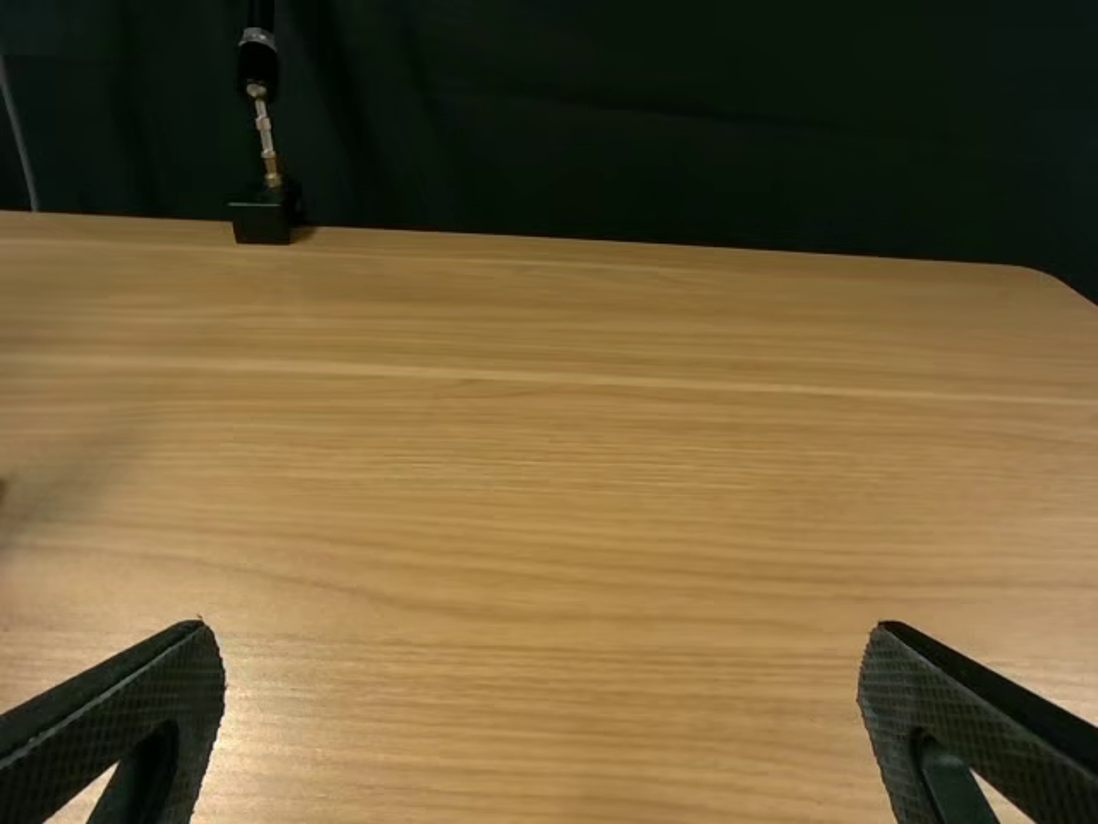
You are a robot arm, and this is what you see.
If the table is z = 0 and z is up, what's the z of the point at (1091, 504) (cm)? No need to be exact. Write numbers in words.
zero centimetres
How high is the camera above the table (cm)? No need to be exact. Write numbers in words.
twenty-three centimetres
